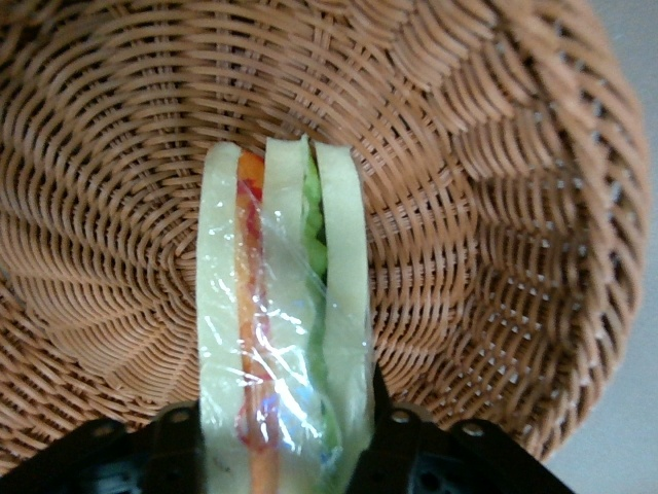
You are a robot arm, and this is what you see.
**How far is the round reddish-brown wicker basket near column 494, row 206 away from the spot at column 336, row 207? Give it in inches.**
2.6 in

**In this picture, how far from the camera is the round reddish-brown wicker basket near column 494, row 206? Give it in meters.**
0.145 m

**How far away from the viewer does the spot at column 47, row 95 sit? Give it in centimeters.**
14.6 cm

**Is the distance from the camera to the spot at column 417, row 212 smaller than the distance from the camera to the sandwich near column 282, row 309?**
Nope

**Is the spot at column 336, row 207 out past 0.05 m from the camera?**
Yep

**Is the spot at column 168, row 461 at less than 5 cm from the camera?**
Nope

